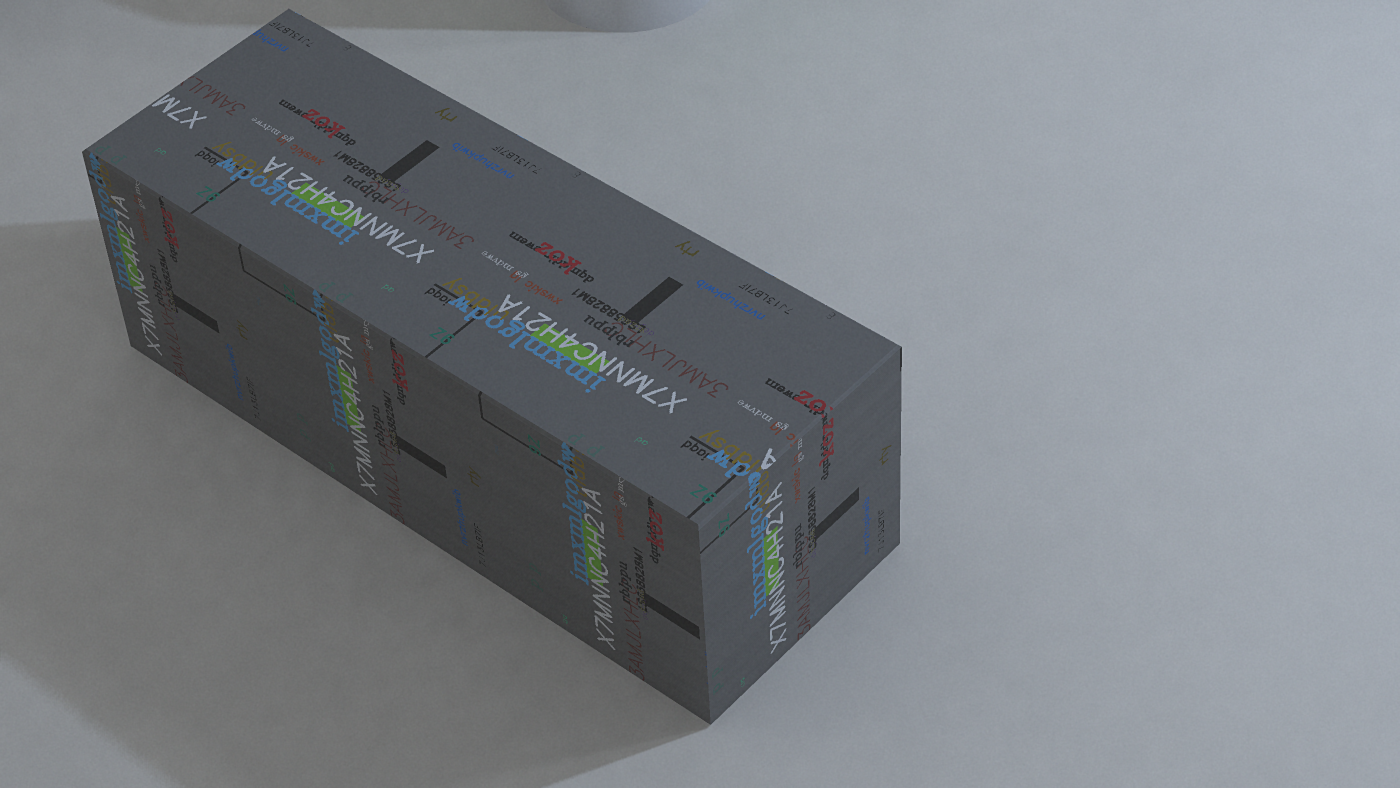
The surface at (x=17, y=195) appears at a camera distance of 0.860 m.
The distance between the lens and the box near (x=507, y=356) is 0.703 m.
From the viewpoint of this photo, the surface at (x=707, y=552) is 0.672 m away.
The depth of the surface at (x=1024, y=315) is 0.809 m.
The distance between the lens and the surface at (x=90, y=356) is 0.812 m.
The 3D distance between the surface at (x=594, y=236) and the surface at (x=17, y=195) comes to 0.215 m.
